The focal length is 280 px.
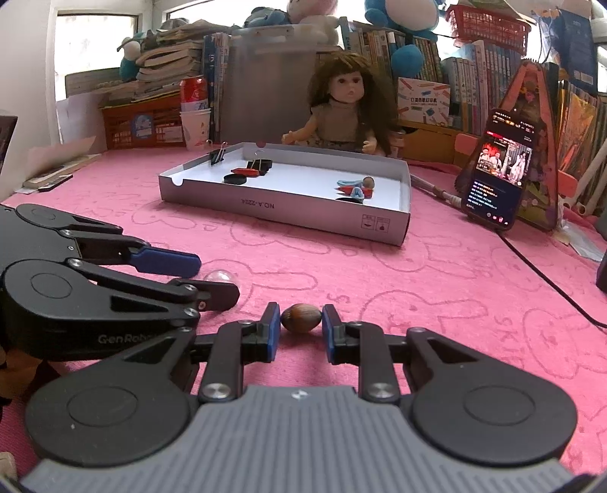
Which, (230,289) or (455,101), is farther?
(455,101)

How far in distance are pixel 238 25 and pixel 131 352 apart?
30.96 inches

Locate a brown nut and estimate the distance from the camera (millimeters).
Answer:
(302, 319), 153 millimeters

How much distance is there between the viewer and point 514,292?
201mm

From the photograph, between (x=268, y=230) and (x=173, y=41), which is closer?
(x=268, y=230)

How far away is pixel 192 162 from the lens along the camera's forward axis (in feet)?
1.270

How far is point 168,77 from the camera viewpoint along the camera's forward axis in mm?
588

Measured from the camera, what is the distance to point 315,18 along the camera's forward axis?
1.790 feet

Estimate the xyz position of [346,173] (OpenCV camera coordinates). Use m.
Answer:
(0.077, -0.112, 0.453)

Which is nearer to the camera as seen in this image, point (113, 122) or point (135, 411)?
point (135, 411)

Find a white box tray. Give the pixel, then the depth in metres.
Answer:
(288, 218), 0.289 metres

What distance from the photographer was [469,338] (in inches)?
6.40

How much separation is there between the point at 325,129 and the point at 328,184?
186 mm

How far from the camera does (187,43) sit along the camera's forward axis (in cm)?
54.2

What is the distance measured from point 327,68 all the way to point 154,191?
37.0 centimetres

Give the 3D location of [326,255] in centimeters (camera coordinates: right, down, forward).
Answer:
(2.4, 1.2, 25.0)

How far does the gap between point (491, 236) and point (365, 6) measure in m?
0.592

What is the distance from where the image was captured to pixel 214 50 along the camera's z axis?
1.833 feet

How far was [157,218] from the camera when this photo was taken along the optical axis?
11.85 inches
